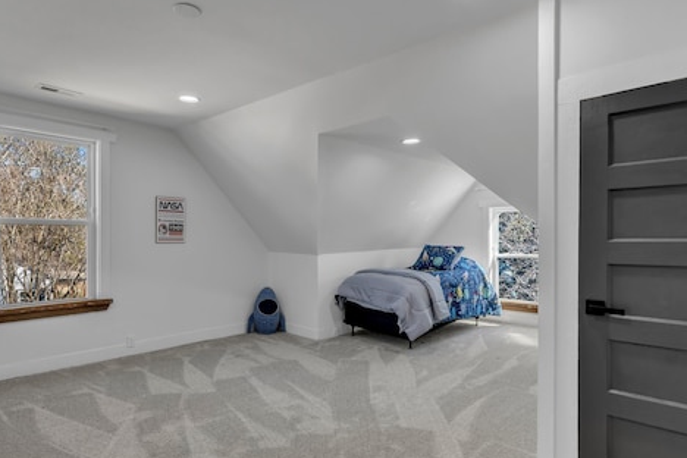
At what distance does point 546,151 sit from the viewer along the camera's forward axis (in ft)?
6.83

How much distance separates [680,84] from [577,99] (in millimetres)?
347

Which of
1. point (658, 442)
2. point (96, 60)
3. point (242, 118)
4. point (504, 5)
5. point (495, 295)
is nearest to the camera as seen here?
point (658, 442)

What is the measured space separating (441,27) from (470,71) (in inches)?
13.2

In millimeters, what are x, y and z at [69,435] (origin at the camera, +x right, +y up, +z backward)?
(-1636, -1232, -2589)

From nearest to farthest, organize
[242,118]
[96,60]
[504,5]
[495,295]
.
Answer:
[504,5]
[96,60]
[242,118]
[495,295]

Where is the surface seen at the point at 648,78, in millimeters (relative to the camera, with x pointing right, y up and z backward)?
(1180, 581, -1859)

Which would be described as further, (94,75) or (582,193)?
(94,75)

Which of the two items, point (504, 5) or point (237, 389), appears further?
point (237, 389)

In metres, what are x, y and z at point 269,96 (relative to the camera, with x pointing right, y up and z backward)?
(-0.61, 1.08, -3.75)

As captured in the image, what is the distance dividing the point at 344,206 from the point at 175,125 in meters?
1.91

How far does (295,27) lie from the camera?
2554 millimetres

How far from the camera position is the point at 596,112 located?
1971 mm

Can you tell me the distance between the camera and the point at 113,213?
4.26 m

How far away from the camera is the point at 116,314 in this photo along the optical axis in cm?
427

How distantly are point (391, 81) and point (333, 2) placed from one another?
35.5 inches

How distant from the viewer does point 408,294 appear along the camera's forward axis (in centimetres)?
470

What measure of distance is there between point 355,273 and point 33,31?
12.7 ft

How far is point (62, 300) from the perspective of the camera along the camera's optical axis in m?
3.98

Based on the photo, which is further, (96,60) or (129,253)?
(129,253)

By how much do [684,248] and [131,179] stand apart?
4310 millimetres

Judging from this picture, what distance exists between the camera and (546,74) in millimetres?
2093

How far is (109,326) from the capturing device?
4.21m
